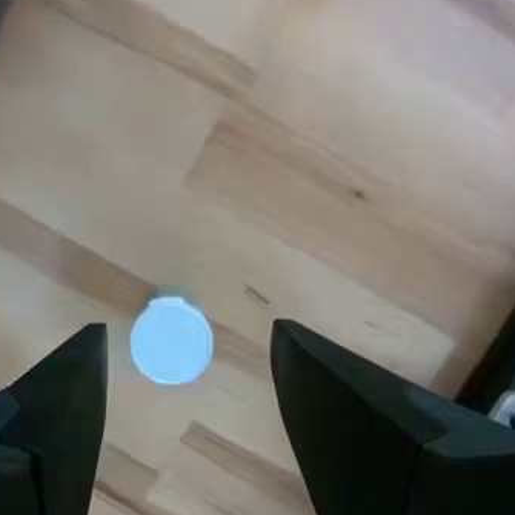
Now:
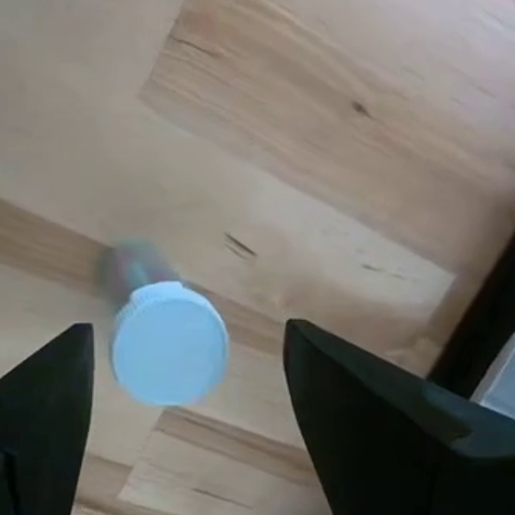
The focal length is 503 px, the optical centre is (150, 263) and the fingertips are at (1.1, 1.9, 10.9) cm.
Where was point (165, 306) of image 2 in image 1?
[166, 312]
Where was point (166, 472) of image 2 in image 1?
[187, 483]
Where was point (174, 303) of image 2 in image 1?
[177, 307]
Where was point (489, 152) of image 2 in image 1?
[482, 237]
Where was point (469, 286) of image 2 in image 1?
[471, 354]
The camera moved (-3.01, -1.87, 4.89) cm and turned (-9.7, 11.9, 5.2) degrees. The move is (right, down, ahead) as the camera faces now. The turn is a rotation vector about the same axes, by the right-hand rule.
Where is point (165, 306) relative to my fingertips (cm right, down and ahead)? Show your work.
Same point in image 1: (166, 312)
Lens distortion: small
With the camera's turn undone = (166, 312) rotated by (9.7, -11.9, -5.2) degrees = (61, 230)
Disparity in x = 61 - 165 = -104 px
Pixels from centre = 61 - 150 = -89 px
Depth = (focal length * move right - pixels from centre * move ahead) / disparity = (503 * (-3.01) - (-89) * 4.89) / (-104) = (-1514.03 - (-435.21)) / (-104) = -1078.82 / (-104) = 10.4 cm
Right of the camera = (x - centre x) * depth / focal length = (165 - 150) * 10.4 / 503 = 0.3 cm
Down from the camera = (y - centre y) * depth / focal length = (306 - 263) * 10.4 / 503 = 0.9 cm
Offset = (right, down, depth) - fingertips = (0.3, 0.9, 10.4) - (1.1, 1.9, 10.9) = (-0.8, -1.0, -0.5) cm
Would the fingertips close on that exact spot? maybe
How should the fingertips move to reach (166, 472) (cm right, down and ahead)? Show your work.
Same point in image 1: (187, 483)
Lens distortion: small
With the camera's turn undone = (187, 483) rotated by (9.7, -11.9, -5.2) degrees = (98, 389)
Disparity in y = 389 - 472 = -83 px
Pixels from centre = 389 - 263 = 126 px
Depth = (focal length * move down - pixels from centre * move ahead) / disparity = (503 * (-1.87) - 126 * 4.89) / (-83) = (-940.61 - 616.14) / (-83) = -1556.75 / (-83) = 18.8 cm
Right of the camera = (x - centre x) * depth / focal length = (166 - 150) * 18.8 / 503 = 0.6 cm
Down from the camera = (y - centre y) * depth / focal length = (472 - 263) * 18.8 / 503 = 7.8 cm
Offset = (right, down, depth) - fingertips = (0.6, 7.8, 18.8) - (1.1, 1.9, 10.9) = (-0.5, 5.9, 7.9) cm
Would the fingertips close on that exact spot? no
